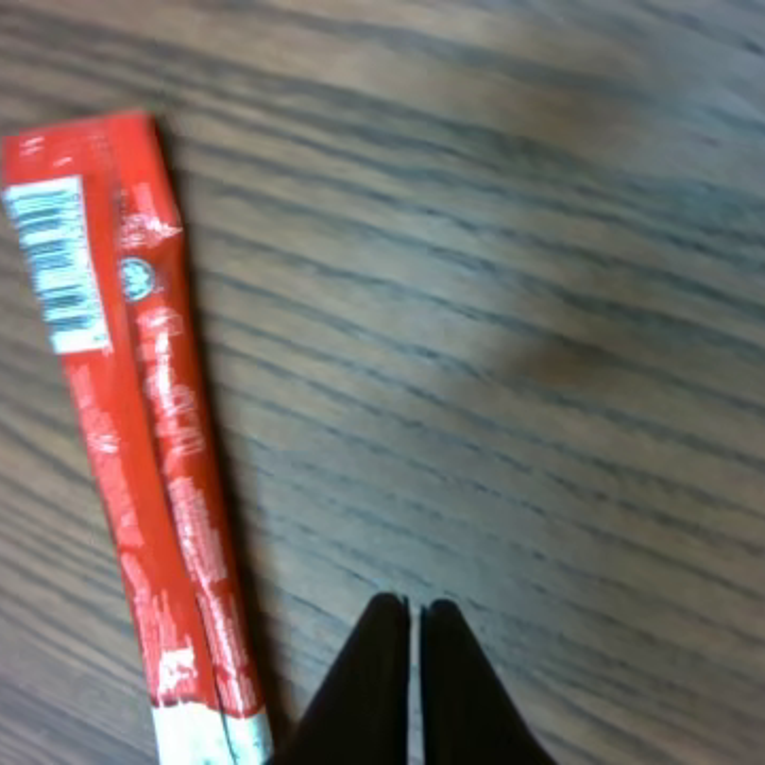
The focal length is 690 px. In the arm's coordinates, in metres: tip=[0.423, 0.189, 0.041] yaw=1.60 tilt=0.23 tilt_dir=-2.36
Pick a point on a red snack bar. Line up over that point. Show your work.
Red snack bar: at (83, 173)
Spot straight below the gripper: (457, 493)
Gap right in the picture ≈ -0.070 m
Gap up in the picture ≈ 0.062 m
Picture right, in the arm's axes = (cos(yaw), sin(yaw)) = (cos(1.60), sin(1.60)) = (-0.029, 1.000)
Picture up, in the arm's axes = (-sin(yaw), cos(yaw)) = (-1.000, -0.029)
Move = gap right × picture right + gap up × picture up = -0.070 × (-0.029, 1.000) + 0.062 × (-1.000, -0.029) = (-0.060, -0.072) m
Target = tip + move = (0.423, 0.189) + (-0.060, -0.072) = (0.363, 0.117) m
Length of the move = √((-0.060)² + (-0.072)²) = 0.094 m
Lined up before moving (within 0.02 m)? 0.094 ≥ 0.02, so no
